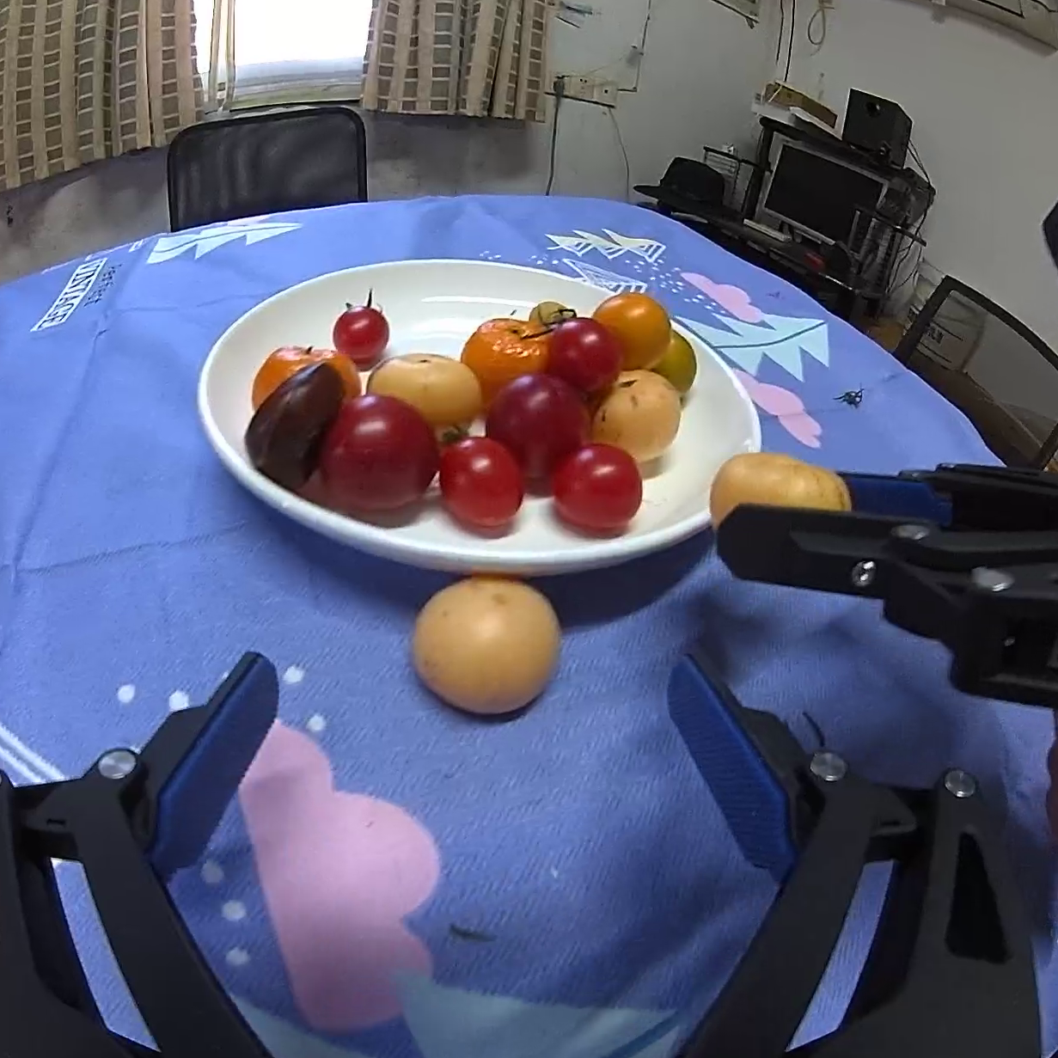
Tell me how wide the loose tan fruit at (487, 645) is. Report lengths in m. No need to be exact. 0.04 m.
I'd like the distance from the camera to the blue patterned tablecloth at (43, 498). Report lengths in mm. 182 mm.
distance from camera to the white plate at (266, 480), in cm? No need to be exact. 16 cm.
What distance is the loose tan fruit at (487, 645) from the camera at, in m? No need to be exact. 0.13 m.
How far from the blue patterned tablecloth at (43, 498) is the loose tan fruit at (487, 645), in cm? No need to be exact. 21 cm.
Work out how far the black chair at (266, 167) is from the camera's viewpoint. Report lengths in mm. 866 mm.
